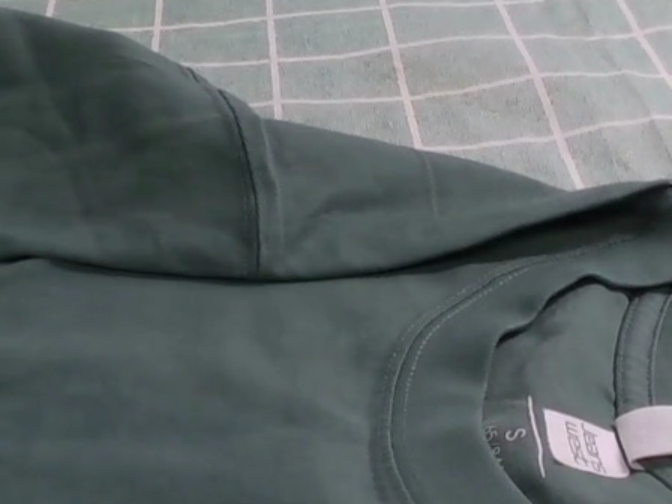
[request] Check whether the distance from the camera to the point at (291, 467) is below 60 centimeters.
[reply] Yes.
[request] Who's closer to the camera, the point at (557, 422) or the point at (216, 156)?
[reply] Should be the point at (557, 422).
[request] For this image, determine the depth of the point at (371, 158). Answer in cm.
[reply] That's 43.3 centimeters.
